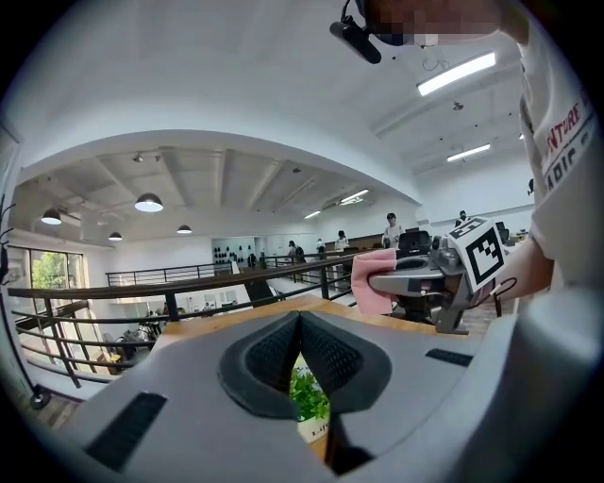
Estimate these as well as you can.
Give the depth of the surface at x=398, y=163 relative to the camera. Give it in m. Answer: The surface at x=398, y=163 lies at roughly 3.0 metres from the camera.
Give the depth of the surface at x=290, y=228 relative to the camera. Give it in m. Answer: The surface at x=290, y=228 lies at roughly 6.3 metres from the camera.
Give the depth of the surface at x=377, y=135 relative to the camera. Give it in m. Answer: The surface at x=377, y=135 lies at roughly 2.4 metres from the camera.
